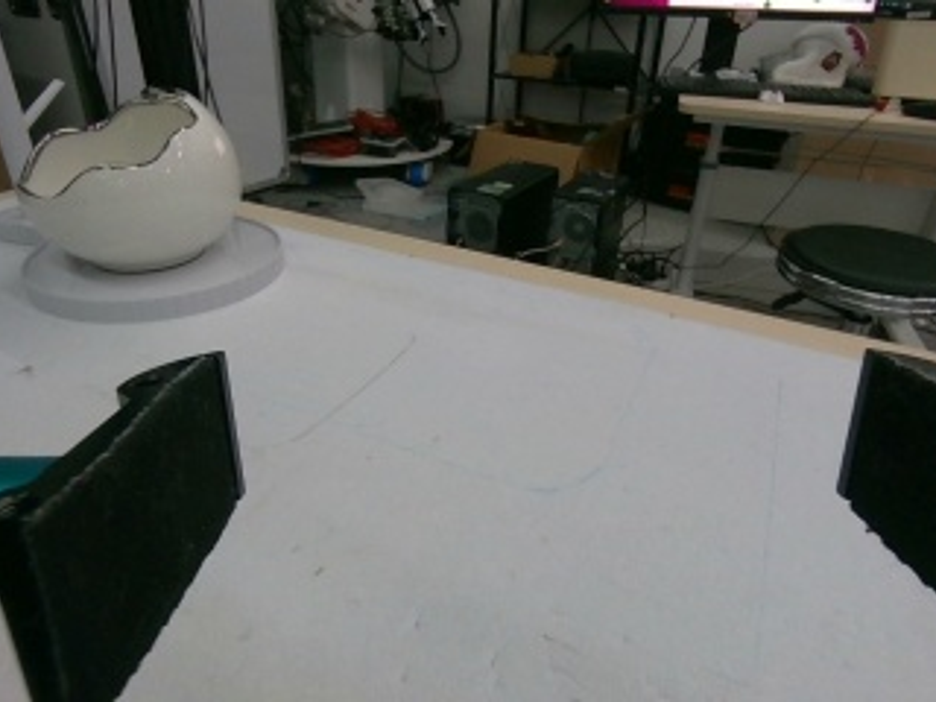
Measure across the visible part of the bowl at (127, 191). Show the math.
Actual span ≈ 12.6 cm
Edge pixels: (39, 232), (232, 148)
Span in the image = √((232 − 39)² + (232 − 148)²) = 210 px
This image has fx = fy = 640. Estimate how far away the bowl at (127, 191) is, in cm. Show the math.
Depth = focal length × actual span ÷ span in the image = 640 × 12.6 ÷ 210 = 38.4 cm
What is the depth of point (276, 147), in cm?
267.3
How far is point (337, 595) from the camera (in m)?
0.221
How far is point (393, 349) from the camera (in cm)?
36.9
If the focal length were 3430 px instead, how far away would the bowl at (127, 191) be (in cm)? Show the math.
Depth = focal length × actual span ÷ span in the image = 3430 × 12.6 ÷ 210 = 205.8 cm
